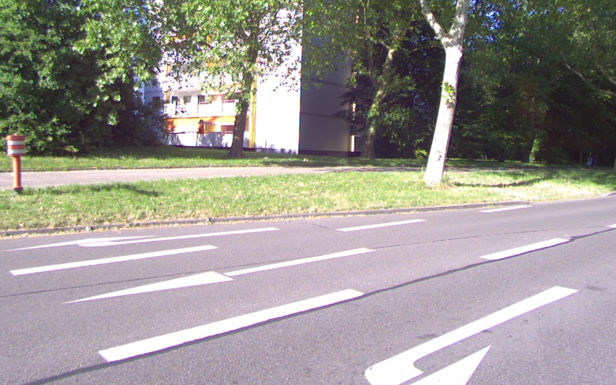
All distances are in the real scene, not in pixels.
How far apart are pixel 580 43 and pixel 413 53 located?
1081 centimetres

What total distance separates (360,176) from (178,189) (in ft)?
22.2

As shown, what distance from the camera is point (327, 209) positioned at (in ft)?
39.2

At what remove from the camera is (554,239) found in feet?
31.0

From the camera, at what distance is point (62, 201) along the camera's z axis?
31.4 ft

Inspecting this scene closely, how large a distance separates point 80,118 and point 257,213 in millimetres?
10473

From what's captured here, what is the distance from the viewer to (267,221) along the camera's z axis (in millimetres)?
10524

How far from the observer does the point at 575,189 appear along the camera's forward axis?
21.0 m

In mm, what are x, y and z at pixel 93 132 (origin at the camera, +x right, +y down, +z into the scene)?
(-8284, -2213, 18092)

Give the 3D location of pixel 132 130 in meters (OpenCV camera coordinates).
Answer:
(-7.73, -2.60, 20.85)

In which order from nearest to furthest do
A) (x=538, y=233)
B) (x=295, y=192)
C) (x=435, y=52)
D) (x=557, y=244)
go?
(x=557, y=244) → (x=538, y=233) → (x=295, y=192) → (x=435, y=52)

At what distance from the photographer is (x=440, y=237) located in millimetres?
9307

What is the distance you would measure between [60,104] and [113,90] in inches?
77.1

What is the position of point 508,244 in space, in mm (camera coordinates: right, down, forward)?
(3375, 831, 8792)

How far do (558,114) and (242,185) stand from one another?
4215 cm

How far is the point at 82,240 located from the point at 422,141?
29702 mm

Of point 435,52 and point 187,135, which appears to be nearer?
point 435,52

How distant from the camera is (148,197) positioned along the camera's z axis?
35.6ft

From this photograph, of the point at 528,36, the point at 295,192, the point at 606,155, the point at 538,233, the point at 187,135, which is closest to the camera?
the point at 538,233

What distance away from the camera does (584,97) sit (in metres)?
42.8

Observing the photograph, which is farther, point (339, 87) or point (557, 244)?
point (339, 87)

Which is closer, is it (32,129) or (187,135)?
(32,129)

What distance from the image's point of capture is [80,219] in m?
8.83
